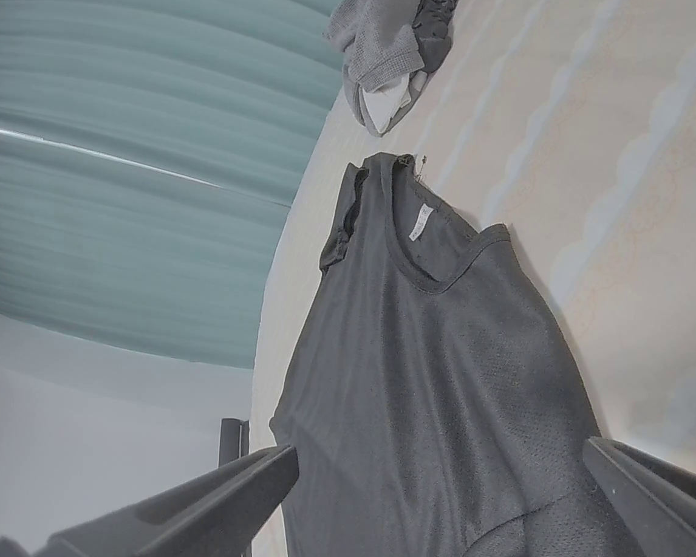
- Give the depth of the spot at (219, 364) relative to the camera. Use inches.
- Around 106.6 inches.
- Give the depth of the spot at (215, 395) relative to the camera. Use inches.
- Around 99.7 inches.
- Give the depth of the spot at (528, 259) relative to the camera. Use inches.
- Around 5.5 inches.
- Give the depth of the spot at (477, 351) relative to the camera. Use inches.
- Around 6.0 inches.
- Give the depth of the spot at (563, 263) relative to the camera. Use inches.
- Around 4.7 inches.
- Give the depth of the spot at (526, 159) relative to the camera. Use inches.
- Around 6.1 inches.
- Can you estimate how far the spot at (563, 263) is from the spot at (219, 364), in inches?
- About 116.5 inches.
- what is distance of the spot at (586, 352) to the camera
Use inches.
- 3.9 inches, roughly.
